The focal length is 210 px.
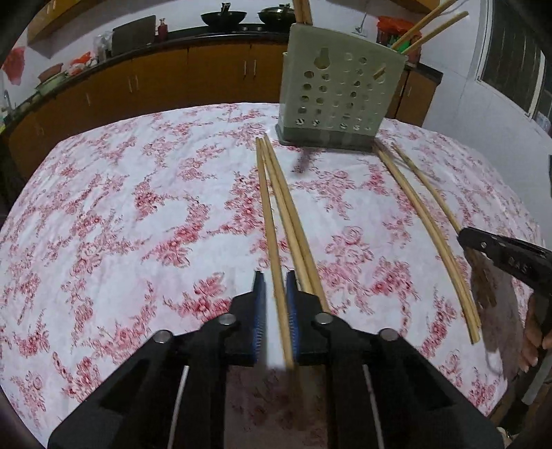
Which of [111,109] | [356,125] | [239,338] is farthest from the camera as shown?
[111,109]

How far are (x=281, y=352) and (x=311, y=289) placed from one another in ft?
0.14

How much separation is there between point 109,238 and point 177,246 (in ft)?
0.22

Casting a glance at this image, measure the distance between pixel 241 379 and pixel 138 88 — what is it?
1.55 m

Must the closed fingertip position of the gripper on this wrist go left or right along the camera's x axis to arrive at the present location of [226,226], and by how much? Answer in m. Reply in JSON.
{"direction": "left", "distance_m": 0.037}

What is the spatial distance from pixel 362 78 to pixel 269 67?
1.21 metres

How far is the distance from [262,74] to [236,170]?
1255 mm

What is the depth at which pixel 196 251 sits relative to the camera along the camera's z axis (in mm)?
141

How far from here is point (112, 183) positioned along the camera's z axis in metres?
0.18

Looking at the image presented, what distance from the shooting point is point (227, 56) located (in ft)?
3.15

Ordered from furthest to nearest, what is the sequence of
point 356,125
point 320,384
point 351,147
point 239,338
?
point 351,147 → point 356,125 → point 320,384 → point 239,338

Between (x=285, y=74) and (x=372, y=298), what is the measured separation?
0.24m

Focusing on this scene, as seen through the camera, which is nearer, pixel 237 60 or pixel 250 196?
pixel 250 196

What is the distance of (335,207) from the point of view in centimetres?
18.0

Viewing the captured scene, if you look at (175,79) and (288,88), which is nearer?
(288,88)

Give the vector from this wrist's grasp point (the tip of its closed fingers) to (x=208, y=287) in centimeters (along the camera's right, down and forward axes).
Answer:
(-4.2, 0.5, -0.5)

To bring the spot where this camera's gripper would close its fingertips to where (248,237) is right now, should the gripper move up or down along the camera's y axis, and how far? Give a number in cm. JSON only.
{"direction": "up", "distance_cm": 2.5}

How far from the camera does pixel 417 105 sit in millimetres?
1317

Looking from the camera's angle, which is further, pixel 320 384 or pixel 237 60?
pixel 237 60

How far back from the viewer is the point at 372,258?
0.15 m

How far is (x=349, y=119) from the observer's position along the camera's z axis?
0.724ft

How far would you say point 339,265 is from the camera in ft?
0.47

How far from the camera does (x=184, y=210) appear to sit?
163 mm

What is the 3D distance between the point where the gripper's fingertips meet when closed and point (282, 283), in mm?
5

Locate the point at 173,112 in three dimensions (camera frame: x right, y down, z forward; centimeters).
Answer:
(-17.4, -19.0, 29.5)

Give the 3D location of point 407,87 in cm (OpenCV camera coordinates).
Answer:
(104.5, -108.3, 118.5)

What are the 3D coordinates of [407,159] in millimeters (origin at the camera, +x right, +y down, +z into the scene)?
(198, -98, 264)
